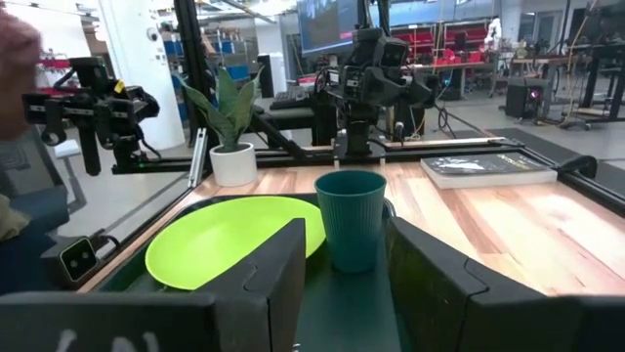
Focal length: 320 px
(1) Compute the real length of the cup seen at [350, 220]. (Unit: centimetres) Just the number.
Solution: 12.4
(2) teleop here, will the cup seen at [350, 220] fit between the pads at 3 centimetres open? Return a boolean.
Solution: false
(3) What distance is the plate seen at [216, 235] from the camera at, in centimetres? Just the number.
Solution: 48.1
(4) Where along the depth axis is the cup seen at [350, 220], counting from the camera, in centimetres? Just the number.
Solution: 33.9
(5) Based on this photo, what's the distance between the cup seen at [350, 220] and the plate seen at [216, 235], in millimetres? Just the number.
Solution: 240
